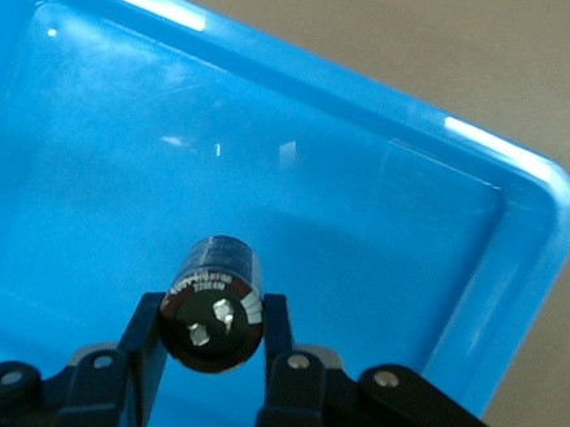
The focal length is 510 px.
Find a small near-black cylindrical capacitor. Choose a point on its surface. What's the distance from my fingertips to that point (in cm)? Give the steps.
Where the fingertips would meet: at (212, 341), depth ≈ 16.4 cm
Small near-black cylindrical capacitor: at (212, 306), depth ≈ 14.1 cm
Forward = object depth - fingertip depth = 14.1 - 16.4 = -2.3 cm
Right of the fingertips ≈ 0.1 cm
Down from the fingertips ≈ -1.8 cm
Straight-line distance = sqrt(forward^2 + right^2 + down^2) = sqrt((-2.3)^2 + 0.1^2 + (-1.8)^2) = 2.9 cm
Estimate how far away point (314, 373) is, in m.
0.11
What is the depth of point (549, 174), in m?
0.25
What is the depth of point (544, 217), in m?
0.26
